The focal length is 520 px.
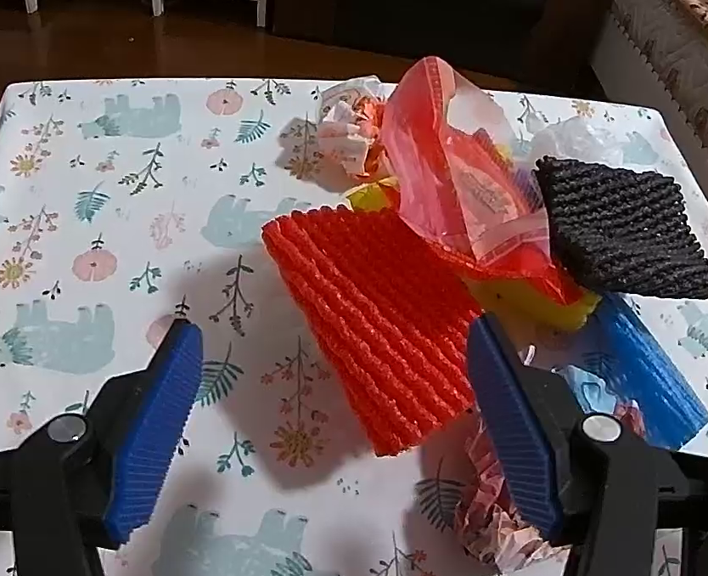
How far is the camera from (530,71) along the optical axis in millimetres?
1318

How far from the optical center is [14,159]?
0.878 feet

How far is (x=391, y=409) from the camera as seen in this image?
16.1 cm

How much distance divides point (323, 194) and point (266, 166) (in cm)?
3.9

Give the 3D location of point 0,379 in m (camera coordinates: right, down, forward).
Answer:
(-0.155, 0.048, 0.192)

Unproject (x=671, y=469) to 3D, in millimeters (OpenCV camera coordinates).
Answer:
(53, 33, 73)

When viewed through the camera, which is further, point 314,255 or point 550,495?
point 314,255

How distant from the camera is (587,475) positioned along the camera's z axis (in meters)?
0.075

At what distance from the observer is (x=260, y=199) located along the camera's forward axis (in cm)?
28.4

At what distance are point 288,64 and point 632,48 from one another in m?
0.905

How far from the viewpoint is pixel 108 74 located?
1.202m

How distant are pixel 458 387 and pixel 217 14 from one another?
5.326 ft

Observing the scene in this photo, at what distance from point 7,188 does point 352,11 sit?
49.21 inches

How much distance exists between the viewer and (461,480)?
0.657 ft

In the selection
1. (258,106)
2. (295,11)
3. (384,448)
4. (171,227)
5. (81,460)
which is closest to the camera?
(81,460)

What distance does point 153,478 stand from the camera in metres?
0.085

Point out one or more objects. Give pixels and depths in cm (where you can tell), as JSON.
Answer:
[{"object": "red foam net", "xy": [375, 328]}, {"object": "blue foam net", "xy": [651, 370]}, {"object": "crumpled wrapper", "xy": [494, 506], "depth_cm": 16.4}, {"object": "black foam net", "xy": [621, 226]}, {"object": "table", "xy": [78, 226], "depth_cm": 25.2}, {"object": "red plastic bag", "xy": [460, 175]}]

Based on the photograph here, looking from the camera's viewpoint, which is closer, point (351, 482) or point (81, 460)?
point (81, 460)
